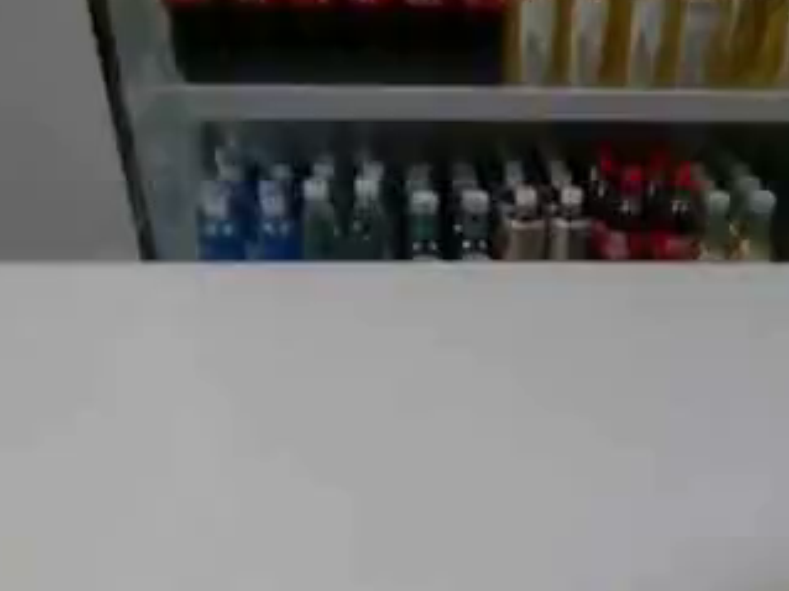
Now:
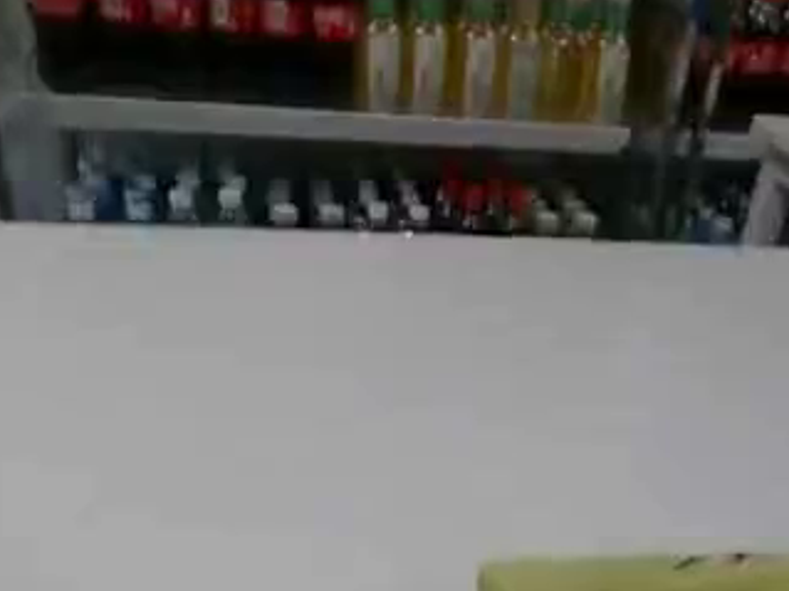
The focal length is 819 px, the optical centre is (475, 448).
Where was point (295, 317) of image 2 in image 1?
[448, 395]
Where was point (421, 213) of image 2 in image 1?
[574, 197]
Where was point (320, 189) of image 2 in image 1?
[462, 173]
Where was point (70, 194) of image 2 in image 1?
[205, 189]
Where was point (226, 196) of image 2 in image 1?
[362, 186]
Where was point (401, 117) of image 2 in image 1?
[555, 90]
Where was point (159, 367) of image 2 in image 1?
[273, 481]
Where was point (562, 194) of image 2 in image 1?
[736, 169]
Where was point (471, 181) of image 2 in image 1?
[629, 161]
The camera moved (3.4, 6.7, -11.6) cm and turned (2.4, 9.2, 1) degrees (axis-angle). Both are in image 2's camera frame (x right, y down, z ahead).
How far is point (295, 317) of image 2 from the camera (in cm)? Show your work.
Match in image 1: (448, 395)
Lens distortion: small
Corrected for the turn = (448, 395) rotated by (-2.4, -9.2, -1) degrees = (314, 430)
Parallax in y = 430 - 317 = 113 px
Pixels from centre = 430 - 448 = -18 px
Depth = (focal length × move down - pixels from centre × move ahead) / parallax = (819 × 6.7 - (-18) × (-11.6)) / 113 = (5487.3 - 208.8) / 113 = 5278.5 / 113 = 46.7 cm
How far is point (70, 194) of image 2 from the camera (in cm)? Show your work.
Match in image 1: (205, 189)
Lens distortion: small
Corrected for the turn = (205, 189) rotated by (-2.4, -9.2, -1) degrees = (50, 216)
Parallax in y = 216 - 194 = 22 px
Pixels from centre = 216 - 448 = -232 px
Depth = (focal length × move down - pixels from centre × move ahead) / parallax = (819 × 6.7 - (-232) × (-11.6)) / 22 = (5487.3 - 2691.2) / 22 = 2796.1 / 22 = 127.1 cm
